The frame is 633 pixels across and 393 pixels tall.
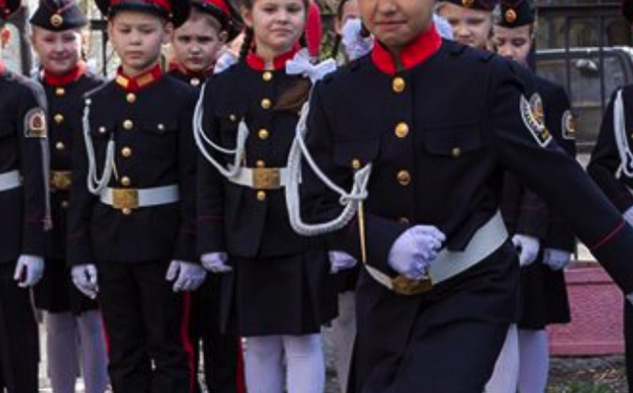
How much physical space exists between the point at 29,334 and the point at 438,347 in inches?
139

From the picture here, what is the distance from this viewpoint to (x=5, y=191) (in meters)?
8.17

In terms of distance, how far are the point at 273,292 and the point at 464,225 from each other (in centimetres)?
261

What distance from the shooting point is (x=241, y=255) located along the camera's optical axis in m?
7.80

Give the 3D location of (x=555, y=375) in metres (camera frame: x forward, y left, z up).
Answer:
(10.26, -1.25, -0.94)

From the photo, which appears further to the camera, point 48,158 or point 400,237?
point 48,158

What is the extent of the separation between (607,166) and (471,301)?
10.7ft

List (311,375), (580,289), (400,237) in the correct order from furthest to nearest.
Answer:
(580,289)
(311,375)
(400,237)

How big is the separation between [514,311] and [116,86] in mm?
3308

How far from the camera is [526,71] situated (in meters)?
5.74

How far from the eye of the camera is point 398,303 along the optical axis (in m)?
5.25

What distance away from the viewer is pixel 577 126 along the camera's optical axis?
44.8 ft

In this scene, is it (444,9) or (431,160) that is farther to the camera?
(444,9)

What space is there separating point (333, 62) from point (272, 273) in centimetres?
102

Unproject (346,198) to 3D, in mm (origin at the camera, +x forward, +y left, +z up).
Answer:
(5324, -81, -4)

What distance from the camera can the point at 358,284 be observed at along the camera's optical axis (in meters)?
5.44

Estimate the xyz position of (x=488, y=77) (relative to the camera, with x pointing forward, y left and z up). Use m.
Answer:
(5.35, -0.47, 0.32)

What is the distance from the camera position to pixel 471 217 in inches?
208

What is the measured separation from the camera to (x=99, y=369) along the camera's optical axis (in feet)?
29.1

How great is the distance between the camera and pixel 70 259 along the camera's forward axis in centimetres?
819

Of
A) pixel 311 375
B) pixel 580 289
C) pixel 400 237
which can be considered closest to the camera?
pixel 400 237

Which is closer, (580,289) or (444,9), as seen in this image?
(444,9)

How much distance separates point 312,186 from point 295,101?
7.45 ft
